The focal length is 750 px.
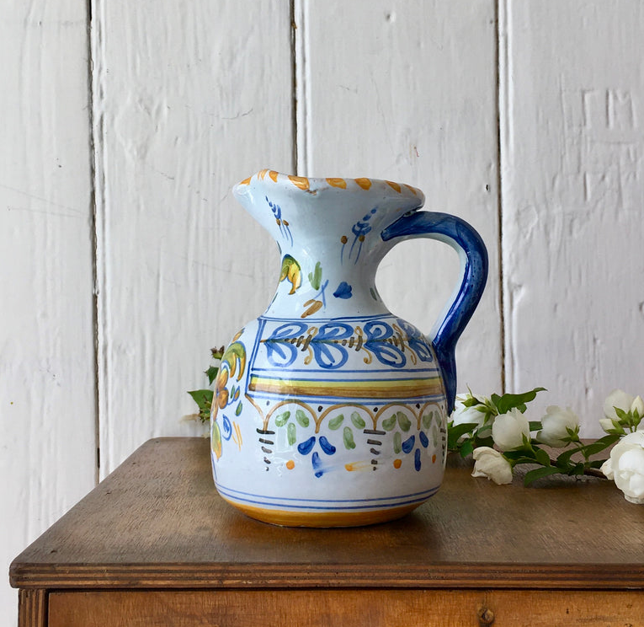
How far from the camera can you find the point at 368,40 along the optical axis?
80 centimetres

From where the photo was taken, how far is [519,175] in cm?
80

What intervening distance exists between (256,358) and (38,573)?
17cm

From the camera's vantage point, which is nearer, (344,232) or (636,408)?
(344,232)

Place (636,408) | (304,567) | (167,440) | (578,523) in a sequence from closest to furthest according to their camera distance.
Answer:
(304,567)
(578,523)
(636,408)
(167,440)

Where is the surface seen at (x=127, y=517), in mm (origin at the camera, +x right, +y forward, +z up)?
(-128, 499, -134)

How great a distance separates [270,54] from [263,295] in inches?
10.1

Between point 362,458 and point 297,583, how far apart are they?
0.08 m

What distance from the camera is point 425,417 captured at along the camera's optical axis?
47 cm

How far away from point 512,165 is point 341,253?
0.38 meters

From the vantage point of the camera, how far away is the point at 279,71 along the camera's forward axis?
80 cm

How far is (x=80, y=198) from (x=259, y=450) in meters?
0.46

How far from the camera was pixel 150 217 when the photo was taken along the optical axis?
0.80 metres

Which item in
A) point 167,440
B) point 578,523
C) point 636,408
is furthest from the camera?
point 167,440

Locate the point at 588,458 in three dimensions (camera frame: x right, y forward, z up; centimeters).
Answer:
(24, 67, -13)

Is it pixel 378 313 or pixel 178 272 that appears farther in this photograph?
pixel 178 272

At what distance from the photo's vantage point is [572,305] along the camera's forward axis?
0.80 m

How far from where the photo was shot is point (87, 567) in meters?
0.41

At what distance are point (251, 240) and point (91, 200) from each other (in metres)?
0.17

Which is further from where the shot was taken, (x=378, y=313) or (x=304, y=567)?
(x=378, y=313)

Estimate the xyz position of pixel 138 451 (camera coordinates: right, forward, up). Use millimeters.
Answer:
(-173, 713, -130)

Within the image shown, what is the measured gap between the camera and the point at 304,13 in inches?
31.5

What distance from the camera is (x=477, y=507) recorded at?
1.71 ft
